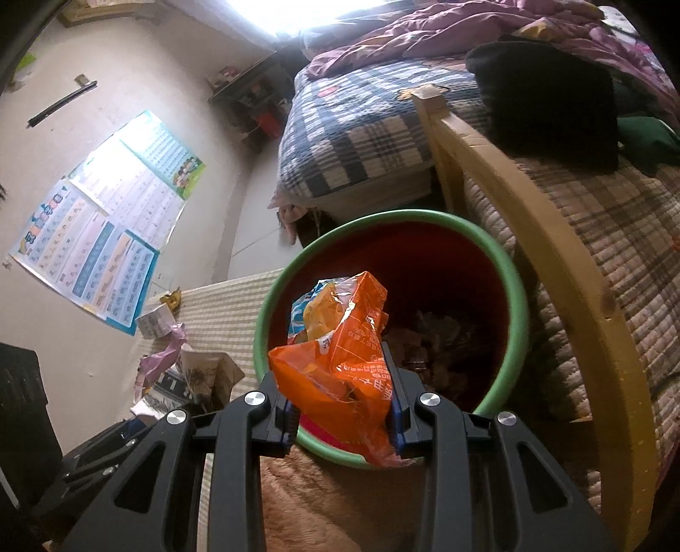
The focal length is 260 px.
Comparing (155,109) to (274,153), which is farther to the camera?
(274,153)

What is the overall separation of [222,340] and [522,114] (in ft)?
1.775

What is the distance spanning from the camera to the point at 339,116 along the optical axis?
410 millimetres

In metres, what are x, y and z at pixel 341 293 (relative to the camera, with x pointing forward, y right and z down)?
(0.126, 0.001, 0.003)

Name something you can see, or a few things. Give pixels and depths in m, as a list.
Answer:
- bin [517, 293]: 0.155 m
- snack wrapper [349, 361]: 0.092 m

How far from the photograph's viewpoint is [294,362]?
0.077m

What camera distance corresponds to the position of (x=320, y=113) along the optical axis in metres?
0.479

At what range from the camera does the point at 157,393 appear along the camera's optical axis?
0.128 metres

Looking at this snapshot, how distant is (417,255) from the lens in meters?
0.290

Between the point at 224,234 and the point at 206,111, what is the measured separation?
3.898 feet

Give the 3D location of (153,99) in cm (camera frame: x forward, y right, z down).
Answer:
(100.0, -118.3, -119.1)

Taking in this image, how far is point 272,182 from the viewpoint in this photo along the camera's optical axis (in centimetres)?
158.1

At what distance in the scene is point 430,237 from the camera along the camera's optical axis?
0.258 m

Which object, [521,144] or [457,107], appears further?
[457,107]

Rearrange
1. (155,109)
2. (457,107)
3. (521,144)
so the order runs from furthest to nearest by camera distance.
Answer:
(155,109)
(457,107)
(521,144)

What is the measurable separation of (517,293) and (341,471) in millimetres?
190

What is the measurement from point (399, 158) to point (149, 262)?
1.013 meters

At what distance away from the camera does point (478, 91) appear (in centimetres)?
30.4
